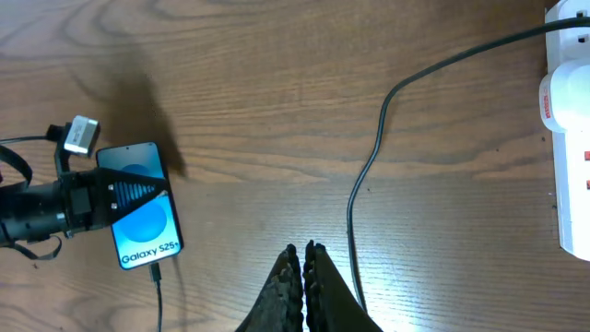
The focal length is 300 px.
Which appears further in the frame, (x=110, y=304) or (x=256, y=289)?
(x=110, y=304)

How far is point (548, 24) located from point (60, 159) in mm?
481

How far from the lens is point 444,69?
282mm

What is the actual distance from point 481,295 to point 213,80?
372 millimetres

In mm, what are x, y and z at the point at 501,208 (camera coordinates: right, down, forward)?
(190, 40, 268)

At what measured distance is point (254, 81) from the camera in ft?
1.17

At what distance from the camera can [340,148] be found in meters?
0.32

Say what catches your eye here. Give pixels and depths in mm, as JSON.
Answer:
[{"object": "small silver connector", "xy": [81, 135], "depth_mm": 331}]

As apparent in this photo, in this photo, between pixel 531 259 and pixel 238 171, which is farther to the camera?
pixel 238 171

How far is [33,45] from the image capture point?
20.04 inches

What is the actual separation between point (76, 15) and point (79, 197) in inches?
13.31

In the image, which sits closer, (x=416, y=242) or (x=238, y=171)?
(x=416, y=242)

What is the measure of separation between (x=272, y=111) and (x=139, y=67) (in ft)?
0.72

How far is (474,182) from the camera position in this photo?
27.6 centimetres

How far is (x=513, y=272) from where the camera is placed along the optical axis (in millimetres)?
267

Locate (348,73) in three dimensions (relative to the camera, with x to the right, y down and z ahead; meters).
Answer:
(0.060, -0.096, 0.315)

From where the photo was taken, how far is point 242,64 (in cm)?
36.2

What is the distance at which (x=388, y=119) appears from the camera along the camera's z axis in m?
0.30
